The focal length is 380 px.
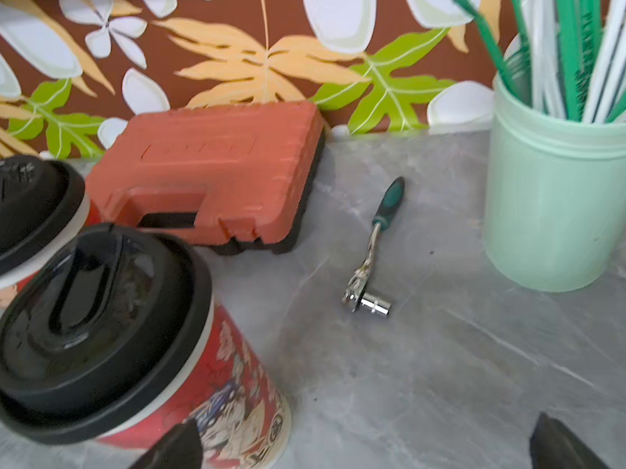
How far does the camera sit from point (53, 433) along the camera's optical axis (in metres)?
0.147

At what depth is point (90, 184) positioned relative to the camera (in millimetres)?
462

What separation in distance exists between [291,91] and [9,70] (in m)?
0.394

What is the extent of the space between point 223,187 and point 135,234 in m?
0.222

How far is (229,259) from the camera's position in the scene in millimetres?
413

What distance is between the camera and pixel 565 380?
0.255m

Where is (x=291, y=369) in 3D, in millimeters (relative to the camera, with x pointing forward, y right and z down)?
(320, -16, 105)

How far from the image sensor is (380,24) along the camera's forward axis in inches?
16.21

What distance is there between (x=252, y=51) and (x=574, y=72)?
0.357 metres

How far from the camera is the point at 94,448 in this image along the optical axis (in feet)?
1.077

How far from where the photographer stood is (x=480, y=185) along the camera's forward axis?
383 millimetres

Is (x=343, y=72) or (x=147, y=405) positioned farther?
(x=343, y=72)

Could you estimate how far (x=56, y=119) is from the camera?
24.40 inches

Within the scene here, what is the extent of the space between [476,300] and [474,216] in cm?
9.0

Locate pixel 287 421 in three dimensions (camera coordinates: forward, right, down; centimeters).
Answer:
(28.3, -1.7, 12.7)

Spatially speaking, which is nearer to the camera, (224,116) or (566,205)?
(566,205)

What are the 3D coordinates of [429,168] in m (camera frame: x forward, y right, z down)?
(0.418, 0.135, -0.071)

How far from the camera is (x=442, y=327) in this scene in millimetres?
304

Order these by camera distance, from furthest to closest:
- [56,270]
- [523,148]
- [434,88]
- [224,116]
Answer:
[224,116] > [434,88] > [523,148] > [56,270]

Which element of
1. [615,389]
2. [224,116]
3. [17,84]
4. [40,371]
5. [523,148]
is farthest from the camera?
[17,84]

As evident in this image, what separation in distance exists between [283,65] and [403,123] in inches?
6.61

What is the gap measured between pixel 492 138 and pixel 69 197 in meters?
0.275

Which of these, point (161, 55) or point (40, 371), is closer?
point (40, 371)
